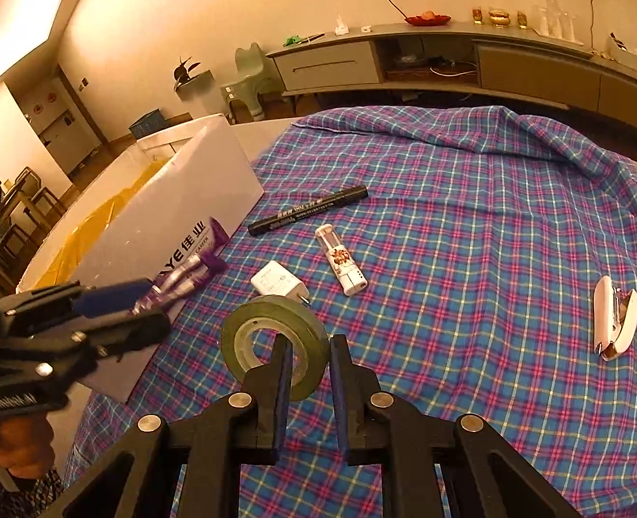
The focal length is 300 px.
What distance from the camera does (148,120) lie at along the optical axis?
2.656 metres

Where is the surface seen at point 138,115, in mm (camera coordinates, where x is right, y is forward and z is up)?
(-2276, 2973, 1861)

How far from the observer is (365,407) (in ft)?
0.250

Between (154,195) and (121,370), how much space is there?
0.168 m

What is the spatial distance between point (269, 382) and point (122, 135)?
5.005 m

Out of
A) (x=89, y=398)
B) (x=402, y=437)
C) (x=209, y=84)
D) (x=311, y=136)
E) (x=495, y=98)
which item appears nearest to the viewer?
(x=402, y=437)

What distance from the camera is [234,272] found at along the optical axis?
11.60 inches

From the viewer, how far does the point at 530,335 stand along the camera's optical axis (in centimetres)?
16.7

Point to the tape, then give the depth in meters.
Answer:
(312, 341), 0.112 meters

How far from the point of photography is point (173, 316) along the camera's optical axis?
278 mm

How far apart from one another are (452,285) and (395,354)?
0.070 meters

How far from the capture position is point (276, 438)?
0.219 feet

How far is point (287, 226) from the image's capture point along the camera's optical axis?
316 millimetres

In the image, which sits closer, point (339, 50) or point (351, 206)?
point (351, 206)

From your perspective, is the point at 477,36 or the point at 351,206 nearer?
the point at 351,206

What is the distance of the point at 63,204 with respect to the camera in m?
2.850

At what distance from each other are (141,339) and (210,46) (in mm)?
2526

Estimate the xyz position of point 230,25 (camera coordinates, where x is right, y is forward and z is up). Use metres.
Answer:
(-0.613, 1.583, 1.690)
